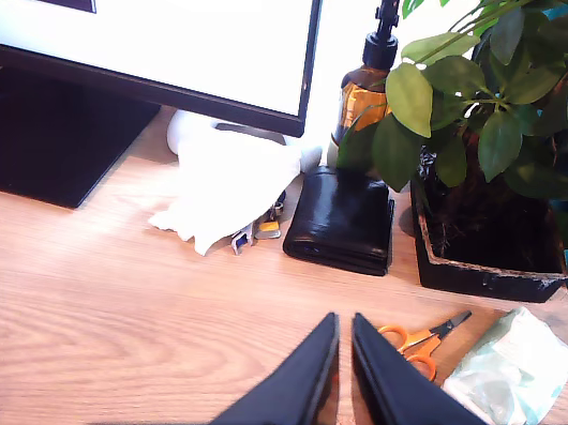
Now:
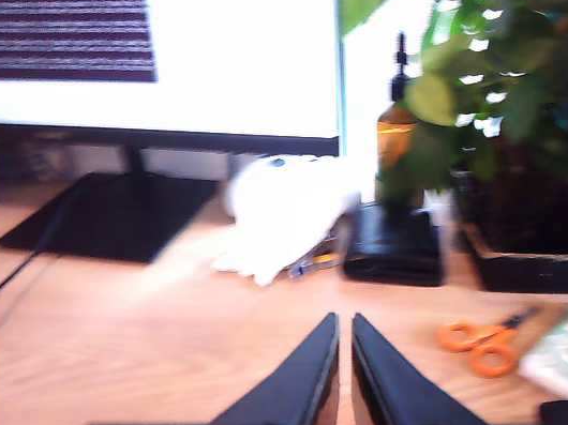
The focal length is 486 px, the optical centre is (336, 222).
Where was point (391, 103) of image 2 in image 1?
[363, 63]
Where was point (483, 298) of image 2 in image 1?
[422, 295]
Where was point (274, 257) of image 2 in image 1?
[217, 224]
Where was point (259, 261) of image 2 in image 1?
[202, 225]
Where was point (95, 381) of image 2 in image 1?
[12, 356]
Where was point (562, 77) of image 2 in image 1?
[553, 120]
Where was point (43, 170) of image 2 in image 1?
out of view
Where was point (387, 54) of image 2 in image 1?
[371, 4]
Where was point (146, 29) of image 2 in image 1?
out of view
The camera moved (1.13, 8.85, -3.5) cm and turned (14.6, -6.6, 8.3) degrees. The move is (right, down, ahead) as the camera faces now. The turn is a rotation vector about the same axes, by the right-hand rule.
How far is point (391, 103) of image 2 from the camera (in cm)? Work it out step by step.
Match in image 1: (363, 63)
Lens distortion: small
With the camera's turn undone = (363, 63) rotated by (-14.6, 6.6, -8.3) degrees = (403, 185)
Parallax in y = 185 - 103 = 82 px
Pixels from centre = 185 - 222 = -37 px
Depth = (focal length · move down - pixels from centre · move ahead) / parallax = (486 · 8.85 - (-37) · (-3.5)) / 82 = (4301.1 - 129.5) / 82 = 4171.6 / 82 = 50.9 cm
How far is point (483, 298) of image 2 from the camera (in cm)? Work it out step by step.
Match in image 1: (422, 295)
Lens distortion: small
With the camera's turn undone = (422, 295) rotated by (-14.6, 6.6, -8.3) degrees = (510, 414)
Parallax in y = 414 - 298 = 116 px
Pixels from centre = 414 - 222 = 192 px
Depth = (focal length · move down - pixels from centre · move ahead) / parallax = (486 · 8.85 - 192 · (-3.5)) / 116 = (4301.1 - (-672)) / 116 = 4973.1 / 116 = 42.9 cm
